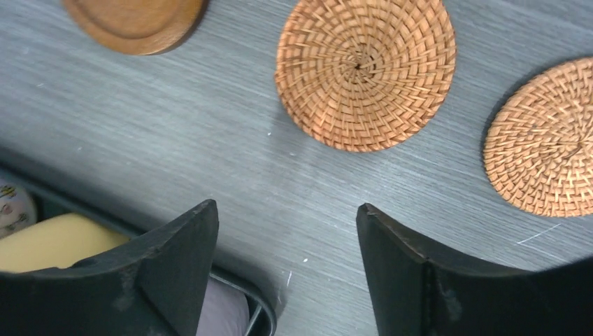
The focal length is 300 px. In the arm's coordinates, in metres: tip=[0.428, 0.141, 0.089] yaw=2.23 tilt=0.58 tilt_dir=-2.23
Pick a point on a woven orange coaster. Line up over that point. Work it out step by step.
Woven orange coaster: at (538, 150)
Where the gripper would land: (305, 165)
Gap right in the image ≈ 0.144 m
Gap up in the image ≈ 0.019 m
Image right, in the arm's axes = (cos(yaw), sin(yaw)) = (cos(2.23), sin(2.23)) = (-0.612, 0.790)
Image up, in the arm's axes = (-sin(yaw), cos(yaw)) = (-0.790, -0.612)
Move = gap right × image right + gap up × image up = 0.144 × (-0.612, 0.790) + 0.019 × (-0.790, -0.612) = (-0.103, 0.102) m
Goal = tip + move = (0.428, 0.141) + (-0.103, 0.102) = (0.325, 0.243) m
Length of the move = √((-0.103)² + 0.102²) = 0.145 m
Lined up before the move (within 0.02 m)? 0.145 ≥ 0.02, so no
